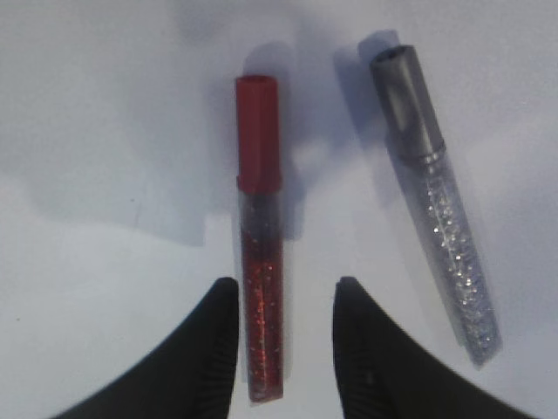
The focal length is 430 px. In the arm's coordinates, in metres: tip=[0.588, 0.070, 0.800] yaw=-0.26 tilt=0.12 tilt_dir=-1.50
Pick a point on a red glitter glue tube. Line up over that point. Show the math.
Red glitter glue tube: pixel (260, 245)
Spot straight below the gripper: (283, 258)
Gap right in the picture ≈ -0.008 m
Gap up in the picture ≈ 0.006 m
Picture right, in the arm's axes = (cos(yaw), sin(yaw)) = (cos(-0.26), sin(-0.26)) = (0.966, -0.257)
Picture up, in the arm's axes = (-sin(yaw), cos(yaw)) = (0.257, 0.966)
Move = gap right × picture right + gap up × picture up = -0.008 × (0.966, -0.257) + 0.006 × (0.257, 0.966) = (-0.006, 0.008) m
Target = tip + move = (0.588, 0.070) + (-0.006, 0.008) = (0.582, 0.078) m
Distance to move = √((-0.006)² + 0.008²) = 0.010 m
Lined up before moving (within 0.02 m)? 0.010 < 0.02, so yes
